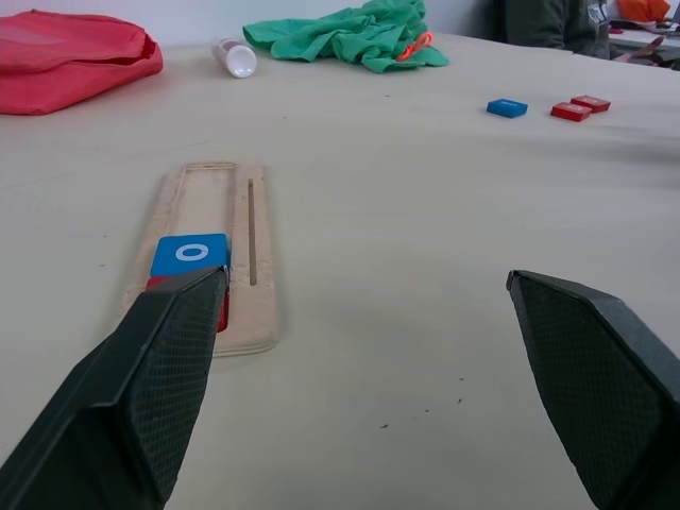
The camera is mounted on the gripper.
Seen from the camera, point (x=273, y=271) lies at a depth of 200 millimeters.
Seen from the camera, point (x=202, y=347) lies at a depth of 84 millimeters.
Seen from the camera, point (x=213, y=243) lies at a depth of 195 millimeters.
